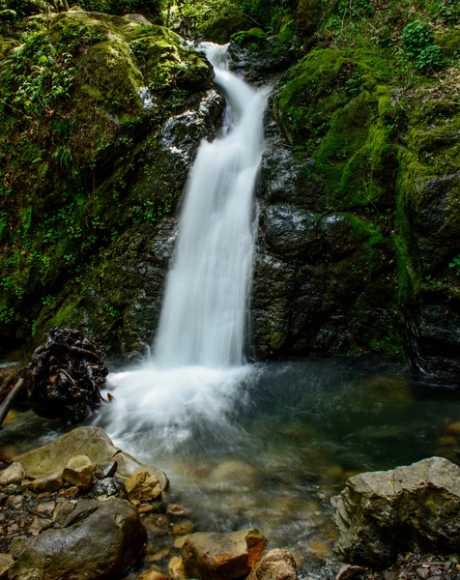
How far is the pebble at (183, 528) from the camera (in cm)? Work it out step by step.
Endpoints: (171, 529), (194, 525)
Actual size: about 19.2 cm
Size in the image = sqrt((194 - 171)^2 + (529 - 525)^2) = 23 px
Focal length: about 340 px
Distance = focal length * actual size / size in the image = 340 * 19.2 / 23 = 283.8 cm
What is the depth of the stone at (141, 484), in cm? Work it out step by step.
Endpoints: (124, 486), (161, 486)
Actual size: about 34.3 cm
Size in the image = 161 - 124 = 37 px
Distance = focal length * actual size / size in the image = 340 * 34.3 / 37 = 315.2 cm
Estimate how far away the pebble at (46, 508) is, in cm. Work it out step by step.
Endpoints: (35, 508), (55, 508)
Actual size: about 16.5 cm
Size in the image = 55 - 35 = 20 px
Distance = focal length * actual size / size in the image = 340 * 16.5 / 20 = 280.5 cm
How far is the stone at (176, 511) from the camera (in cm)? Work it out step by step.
Endpoints: (166, 508), (190, 513)
Actual size: about 22.0 cm
Size in the image = sqrt((190 - 166)^2 + (513 - 508)^2) = 25 px
Distance = focal length * actual size / size in the image = 340 * 22.0 / 25 = 299.2 cm
